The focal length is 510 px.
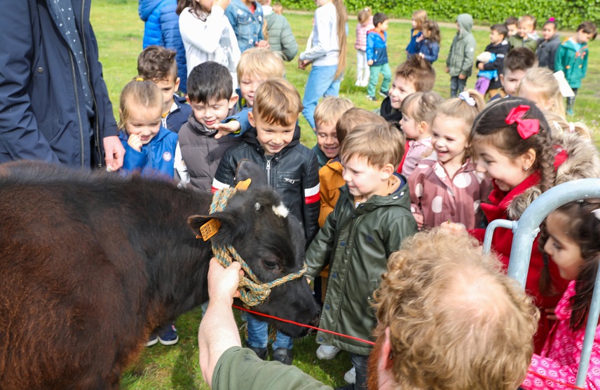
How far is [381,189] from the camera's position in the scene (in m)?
3.58

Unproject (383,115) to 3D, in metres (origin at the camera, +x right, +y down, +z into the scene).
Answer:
(0.96, -0.91, 5.88)

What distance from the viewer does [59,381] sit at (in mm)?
2486

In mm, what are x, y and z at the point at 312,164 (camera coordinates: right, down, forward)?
(96, -242, 4035)

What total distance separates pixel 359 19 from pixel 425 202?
12.9m

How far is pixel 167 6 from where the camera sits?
23.0ft

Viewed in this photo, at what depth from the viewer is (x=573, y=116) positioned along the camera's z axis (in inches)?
496

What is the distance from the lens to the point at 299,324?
321cm

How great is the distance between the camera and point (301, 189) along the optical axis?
4.07m

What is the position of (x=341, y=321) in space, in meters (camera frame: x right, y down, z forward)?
(0.29, 0.87, 3.53)

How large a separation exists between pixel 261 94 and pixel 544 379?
266cm

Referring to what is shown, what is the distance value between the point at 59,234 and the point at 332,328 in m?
1.89

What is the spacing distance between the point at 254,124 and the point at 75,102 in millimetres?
1322

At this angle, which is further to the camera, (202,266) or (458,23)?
(458,23)

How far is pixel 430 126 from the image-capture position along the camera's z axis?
15.3ft

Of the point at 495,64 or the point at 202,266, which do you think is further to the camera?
the point at 495,64

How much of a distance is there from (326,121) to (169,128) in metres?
1.73

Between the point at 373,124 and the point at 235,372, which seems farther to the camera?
the point at 373,124

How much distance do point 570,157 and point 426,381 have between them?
2201 mm

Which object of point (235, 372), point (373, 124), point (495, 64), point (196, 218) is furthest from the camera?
point (495, 64)

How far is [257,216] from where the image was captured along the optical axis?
292 centimetres

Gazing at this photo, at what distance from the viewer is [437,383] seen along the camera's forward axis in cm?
148

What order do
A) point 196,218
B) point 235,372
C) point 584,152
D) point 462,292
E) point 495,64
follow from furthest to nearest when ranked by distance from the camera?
point 495,64 > point 584,152 > point 196,218 > point 235,372 > point 462,292
